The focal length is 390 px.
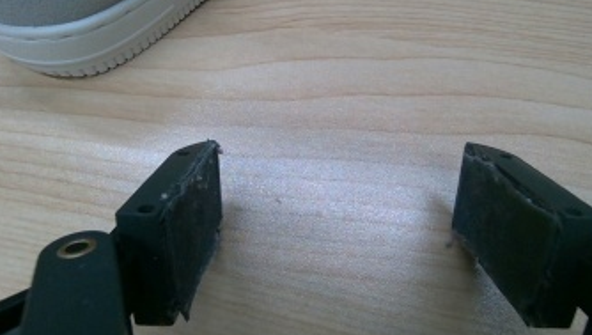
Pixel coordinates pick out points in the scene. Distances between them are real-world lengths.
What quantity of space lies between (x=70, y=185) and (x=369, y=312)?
0.089 metres

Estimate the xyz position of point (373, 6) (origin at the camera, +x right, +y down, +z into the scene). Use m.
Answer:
(0.029, -0.061, 0.143)

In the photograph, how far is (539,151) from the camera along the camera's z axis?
11.4cm

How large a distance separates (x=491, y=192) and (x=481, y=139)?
44mm

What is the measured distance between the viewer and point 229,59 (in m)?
0.131

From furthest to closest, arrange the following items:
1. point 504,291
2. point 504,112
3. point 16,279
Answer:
point 504,112
point 16,279
point 504,291

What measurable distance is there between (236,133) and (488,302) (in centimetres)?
8.3

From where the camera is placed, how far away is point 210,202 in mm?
87

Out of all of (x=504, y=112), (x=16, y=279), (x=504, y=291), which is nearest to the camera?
(x=504, y=291)

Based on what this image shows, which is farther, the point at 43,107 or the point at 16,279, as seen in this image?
the point at 43,107

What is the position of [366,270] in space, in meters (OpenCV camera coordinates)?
(0.018, 0.026, 0.099)

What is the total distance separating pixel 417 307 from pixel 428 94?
67 millimetres

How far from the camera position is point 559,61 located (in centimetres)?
13.0

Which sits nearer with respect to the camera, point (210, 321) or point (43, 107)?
point (210, 321)

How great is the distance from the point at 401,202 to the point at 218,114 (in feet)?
0.202

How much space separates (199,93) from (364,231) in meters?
0.068

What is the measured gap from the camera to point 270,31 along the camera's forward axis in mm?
137

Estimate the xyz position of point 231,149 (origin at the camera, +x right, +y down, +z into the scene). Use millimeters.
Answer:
(-19, -5, 115)

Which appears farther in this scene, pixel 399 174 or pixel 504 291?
pixel 399 174

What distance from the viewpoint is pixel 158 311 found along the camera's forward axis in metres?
0.069

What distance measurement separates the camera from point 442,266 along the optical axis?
9.9 cm

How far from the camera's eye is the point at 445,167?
112 millimetres

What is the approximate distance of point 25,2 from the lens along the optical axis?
10.3 cm
